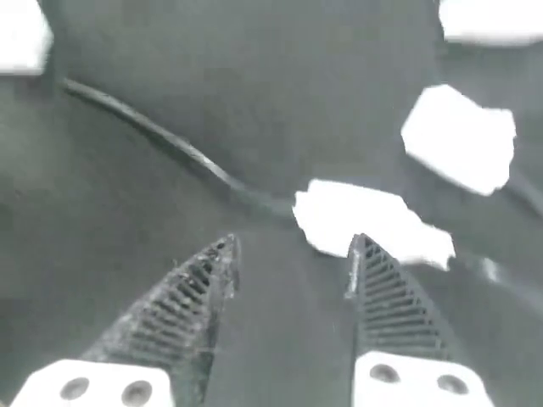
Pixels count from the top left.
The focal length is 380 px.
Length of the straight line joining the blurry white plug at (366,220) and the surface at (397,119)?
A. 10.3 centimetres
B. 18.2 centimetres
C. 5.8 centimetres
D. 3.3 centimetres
C
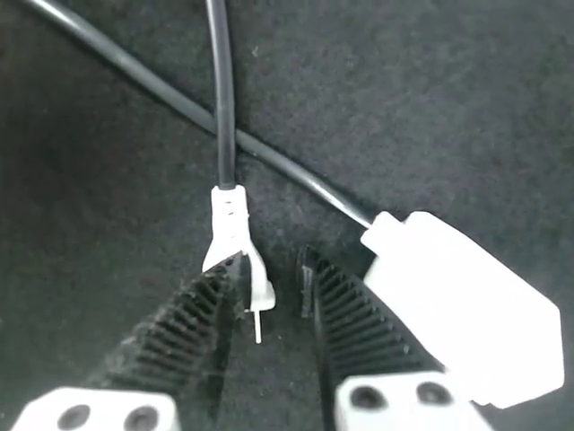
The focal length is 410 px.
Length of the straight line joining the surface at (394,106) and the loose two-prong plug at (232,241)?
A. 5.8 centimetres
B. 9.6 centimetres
A
